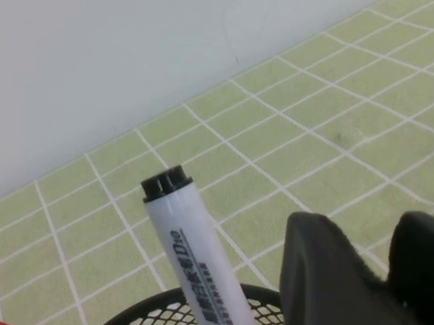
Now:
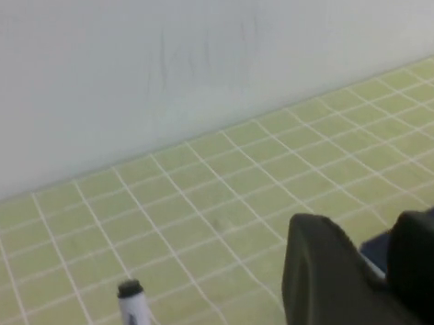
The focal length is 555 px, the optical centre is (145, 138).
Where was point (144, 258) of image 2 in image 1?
[239, 202]
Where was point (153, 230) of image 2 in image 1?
[246, 165]
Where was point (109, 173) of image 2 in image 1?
[179, 112]
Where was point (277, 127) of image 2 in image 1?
[401, 9]
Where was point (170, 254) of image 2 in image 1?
[276, 190]
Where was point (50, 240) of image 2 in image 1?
[108, 204]
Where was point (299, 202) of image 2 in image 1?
out of view
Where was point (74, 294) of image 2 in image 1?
[144, 265]
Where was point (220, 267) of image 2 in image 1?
[358, 193]
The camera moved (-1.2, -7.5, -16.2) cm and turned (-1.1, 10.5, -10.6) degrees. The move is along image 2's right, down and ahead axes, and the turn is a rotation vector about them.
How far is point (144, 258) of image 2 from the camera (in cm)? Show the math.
Match in image 1: (239, 202)
Lens distortion: small
Without the rotation = (239, 202) rotated by (1.1, -10.5, 10.6) degrees = (125, 197)
Disparity in y = 197 - 258 = -61 px
Pixels from centre = 197 - 138 = 59 px
Depth = (focal length * move down - pixels from centre * move ahead) / disparity = (555 * (-7.5) - 59 * (-16.2)) / (-61) = (-4162.5 - (-955.8)) / (-61) = -3206.7 / (-61) = 52.6 cm
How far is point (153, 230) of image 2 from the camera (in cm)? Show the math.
Match in image 1: (246, 165)
Lens distortion: small
Without the rotation = (246, 165) rotated by (1.1, -10.5, 10.6) degrees = (138, 163)
Disparity in y = 163 - 230 = -67 px
Pixels from centre = 163 - 138 = 25 px
Depth = (focal length * move down - pixels from centre * move ahead) / disparity = (555 * (-7.5) - 25 * (-16.2)) / (-67) = (-4162.5 - (-405)) / (-67) = -3757.5 / (-67) = 56.1 cm
